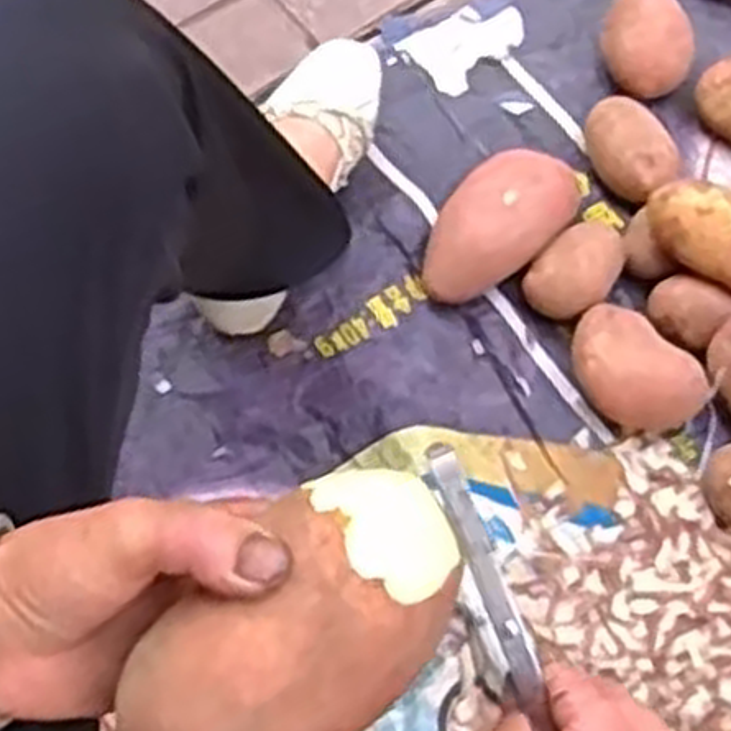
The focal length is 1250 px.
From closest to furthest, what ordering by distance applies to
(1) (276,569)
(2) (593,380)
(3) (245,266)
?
(1) (276,569), (3) (245,266), (2) (593,380)

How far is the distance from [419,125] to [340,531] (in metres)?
0.651

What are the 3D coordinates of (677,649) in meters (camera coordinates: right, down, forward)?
(0.202, 0.183, 0.823)

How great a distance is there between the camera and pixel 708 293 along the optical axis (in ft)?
2.880

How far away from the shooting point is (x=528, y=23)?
3.383ft

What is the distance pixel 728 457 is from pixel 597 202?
230 mm

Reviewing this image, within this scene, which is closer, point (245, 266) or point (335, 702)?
point (335, 702)

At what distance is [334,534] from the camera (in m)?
0.396

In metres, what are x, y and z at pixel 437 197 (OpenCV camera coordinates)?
(0.057, -0.132, 0.979)

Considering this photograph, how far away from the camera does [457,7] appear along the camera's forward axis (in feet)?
3.440

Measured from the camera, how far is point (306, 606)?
1.278 feet

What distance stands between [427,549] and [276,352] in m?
0.534

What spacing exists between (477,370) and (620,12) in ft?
1.042

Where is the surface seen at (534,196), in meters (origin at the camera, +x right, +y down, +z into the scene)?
(0.123, -0.122, 0.896)

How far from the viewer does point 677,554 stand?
85.3 centimetres

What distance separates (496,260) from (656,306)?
0.120 meters

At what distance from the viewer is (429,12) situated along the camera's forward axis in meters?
1.045

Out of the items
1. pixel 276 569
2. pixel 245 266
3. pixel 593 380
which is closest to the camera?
pixel 276 569

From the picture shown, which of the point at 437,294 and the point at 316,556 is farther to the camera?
the point at 437,294

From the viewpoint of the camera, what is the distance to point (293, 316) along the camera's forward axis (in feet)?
3.068

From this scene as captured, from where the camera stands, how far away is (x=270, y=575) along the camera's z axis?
1.267 feet

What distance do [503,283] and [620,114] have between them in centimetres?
16.2

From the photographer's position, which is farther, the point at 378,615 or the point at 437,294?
the point at 437,294
